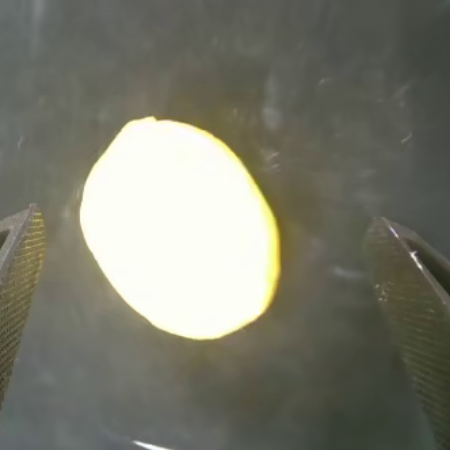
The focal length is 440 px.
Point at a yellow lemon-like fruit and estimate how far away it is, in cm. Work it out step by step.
Position in the image: (178, 222)
Edge pixels: (117, 135), (244, 325)
Apparent span = √((244 − 117)² + (325 − 135)²) = 229 px
Physical span ≈ 7.8 cm
Distance = focal length × physical span ÷ apparent span = 440 × 7.8 ÷ 229 = 15.0 cm
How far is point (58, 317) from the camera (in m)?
0.212
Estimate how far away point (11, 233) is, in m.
0.112
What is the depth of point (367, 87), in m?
0.160
